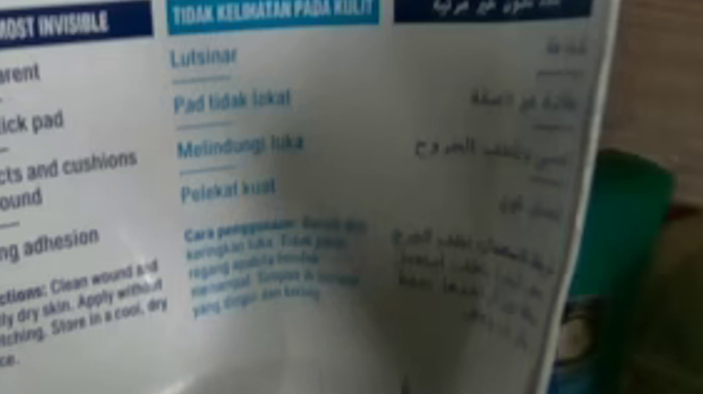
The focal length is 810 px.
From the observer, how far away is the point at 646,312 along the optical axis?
160mm

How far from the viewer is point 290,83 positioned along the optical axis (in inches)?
3.66

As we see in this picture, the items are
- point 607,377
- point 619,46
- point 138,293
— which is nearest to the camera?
point 138,293

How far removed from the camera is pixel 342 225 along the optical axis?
96mm

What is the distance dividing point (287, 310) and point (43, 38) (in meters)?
0.041

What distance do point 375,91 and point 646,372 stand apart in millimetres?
90

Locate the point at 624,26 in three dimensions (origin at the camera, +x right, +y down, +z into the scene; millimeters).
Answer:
(59, -38, 187)

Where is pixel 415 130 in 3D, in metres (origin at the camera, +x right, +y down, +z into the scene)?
(0.007, -0.008, 0.096)

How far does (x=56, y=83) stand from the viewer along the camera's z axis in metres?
0.083

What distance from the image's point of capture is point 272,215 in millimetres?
94

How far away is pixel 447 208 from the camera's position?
0.314 feet

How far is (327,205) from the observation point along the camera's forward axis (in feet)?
0.313

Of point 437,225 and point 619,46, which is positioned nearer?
point 437,225

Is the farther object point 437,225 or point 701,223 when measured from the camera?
point 701,223

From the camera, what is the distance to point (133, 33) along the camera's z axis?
0.282ft

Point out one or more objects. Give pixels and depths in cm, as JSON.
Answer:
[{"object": "white Hansaplast plaster packet", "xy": [265, 91], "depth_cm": 9.2}]

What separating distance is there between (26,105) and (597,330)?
0.112 meters

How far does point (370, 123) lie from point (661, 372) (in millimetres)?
87
